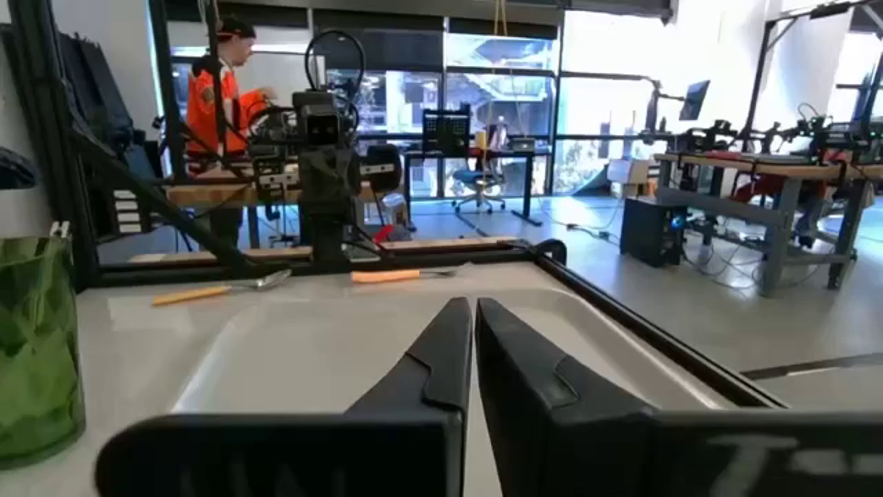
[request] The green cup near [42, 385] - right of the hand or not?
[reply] Nope
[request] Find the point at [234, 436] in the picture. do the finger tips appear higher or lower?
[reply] The finger tips are higher in the picture.
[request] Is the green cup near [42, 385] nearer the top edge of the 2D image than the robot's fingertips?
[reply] Nope.
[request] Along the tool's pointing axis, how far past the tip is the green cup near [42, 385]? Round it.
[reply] 17 cm ahead.
